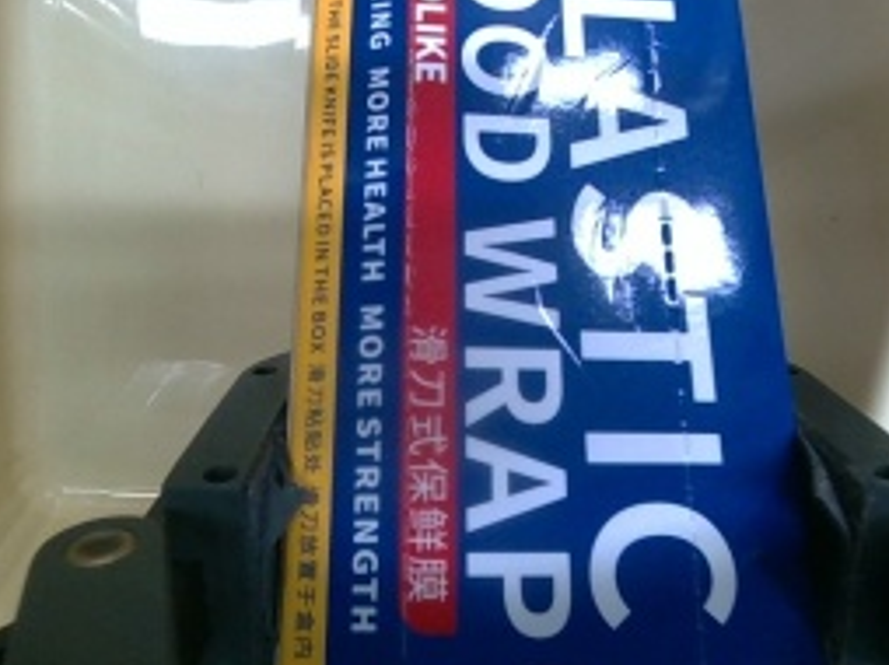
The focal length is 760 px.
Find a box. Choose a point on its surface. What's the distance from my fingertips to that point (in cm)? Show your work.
Where the fingertips would meet: pixel (506, 407), depth ~ 11.4 cm
Box: pixel (547, 624), depth ~ 7.6 cm
Forward = object depth - fingertip depth = 7.6 - 11.4 = -3.8 cm
Right of the fingertips ~ 0.1 cm
Down from the fingertips ~ 1.9 cm
Distance = sqrt(forward**2 + right**2 + down**2) = sqrt((-3.8)**2 + 0.1**2 + 1.9**2) = 4.2 cm
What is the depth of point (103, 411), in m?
0.22
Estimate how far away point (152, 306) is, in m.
0.22
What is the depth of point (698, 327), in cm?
8.2
